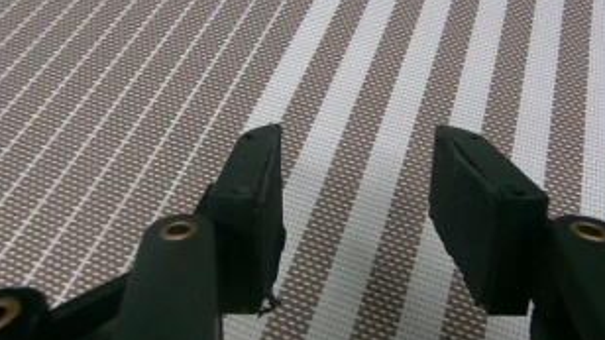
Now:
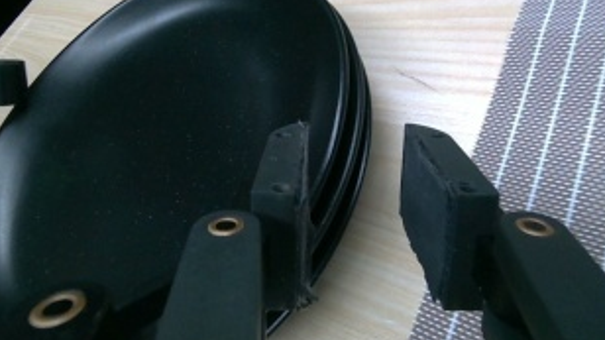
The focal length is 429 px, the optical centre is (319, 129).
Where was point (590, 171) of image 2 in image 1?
out of view
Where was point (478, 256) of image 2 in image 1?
on the gripper
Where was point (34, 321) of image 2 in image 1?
on the gripper
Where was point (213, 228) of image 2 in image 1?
on the gripper
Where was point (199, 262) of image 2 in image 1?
on the gripper
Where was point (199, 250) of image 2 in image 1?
on the gripper
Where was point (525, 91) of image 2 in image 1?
out of view
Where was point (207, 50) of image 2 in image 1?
out of view
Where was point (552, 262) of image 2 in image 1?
on the gripper
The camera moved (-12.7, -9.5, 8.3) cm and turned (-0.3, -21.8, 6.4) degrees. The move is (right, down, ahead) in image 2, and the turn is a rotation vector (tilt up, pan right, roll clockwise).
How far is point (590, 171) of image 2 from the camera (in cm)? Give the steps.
Same point in image 1: out of view, so can't triangulate
Depth by eye ≈ 15.1 cm
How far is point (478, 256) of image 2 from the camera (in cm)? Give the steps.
Same point in image 1: it moves with the camera, so can't triangulate
Depth by eye ≈ 7.6 cm
